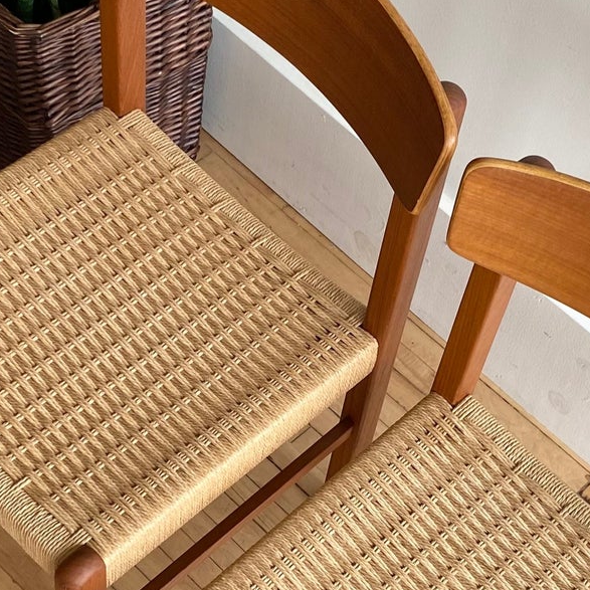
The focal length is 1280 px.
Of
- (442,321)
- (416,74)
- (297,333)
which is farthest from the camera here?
(442,321)

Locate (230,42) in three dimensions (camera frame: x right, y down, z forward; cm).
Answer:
(-9, -34, 179)

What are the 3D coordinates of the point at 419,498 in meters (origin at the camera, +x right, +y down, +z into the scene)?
(0.12, 0.19, 1.19)

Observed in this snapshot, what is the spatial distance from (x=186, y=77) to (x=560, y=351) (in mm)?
603

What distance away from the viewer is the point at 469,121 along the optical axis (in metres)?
1.55

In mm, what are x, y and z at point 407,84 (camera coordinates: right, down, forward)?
(93, -171, 1090)

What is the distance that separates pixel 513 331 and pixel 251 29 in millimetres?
595

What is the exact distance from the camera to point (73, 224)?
1.32 m

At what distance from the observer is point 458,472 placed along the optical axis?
1209 mm

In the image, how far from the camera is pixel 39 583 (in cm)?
153

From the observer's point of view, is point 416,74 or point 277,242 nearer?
point 416,74

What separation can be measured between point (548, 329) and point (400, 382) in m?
0.24

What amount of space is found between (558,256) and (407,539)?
0.30 meters

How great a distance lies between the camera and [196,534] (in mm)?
1557

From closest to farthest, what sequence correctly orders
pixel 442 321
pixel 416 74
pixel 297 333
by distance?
pixel 416 74 → pixel 297 333 → pixel 442 321

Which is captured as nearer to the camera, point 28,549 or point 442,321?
point 28,549

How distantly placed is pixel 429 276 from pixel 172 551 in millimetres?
498

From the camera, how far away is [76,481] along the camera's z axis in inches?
45.5

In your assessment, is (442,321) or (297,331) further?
(442,321)

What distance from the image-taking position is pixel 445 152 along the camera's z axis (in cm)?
103

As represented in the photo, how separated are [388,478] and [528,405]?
1.83 ft

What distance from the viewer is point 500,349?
5.54 feet

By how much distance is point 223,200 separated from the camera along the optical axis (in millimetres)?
1365
